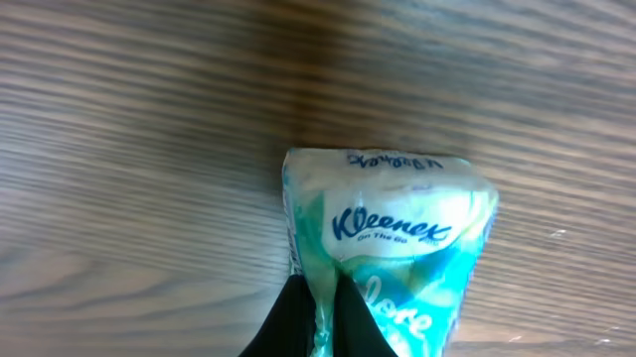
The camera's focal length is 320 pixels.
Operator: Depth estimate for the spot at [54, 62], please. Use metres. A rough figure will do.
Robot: 0.09
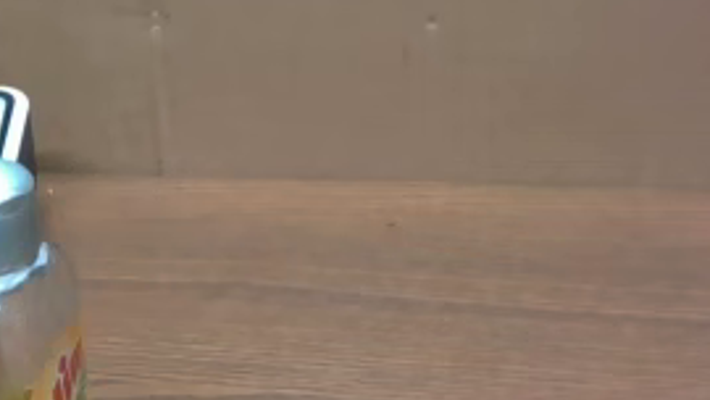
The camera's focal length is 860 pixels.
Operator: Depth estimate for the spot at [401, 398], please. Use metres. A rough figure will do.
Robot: 0.41
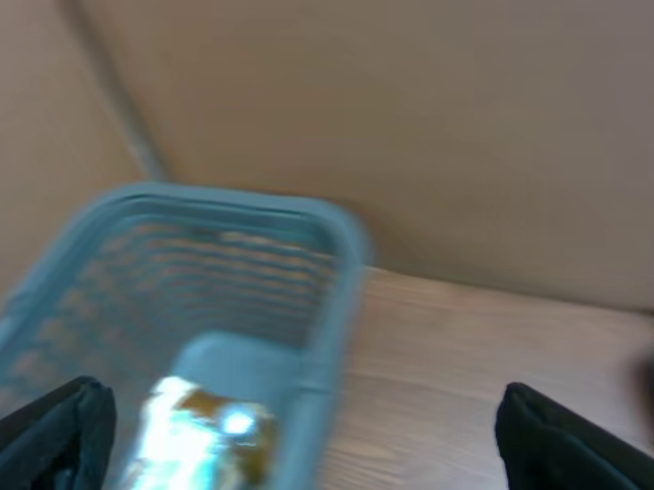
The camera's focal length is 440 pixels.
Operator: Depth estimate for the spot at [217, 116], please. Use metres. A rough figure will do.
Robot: 0.58
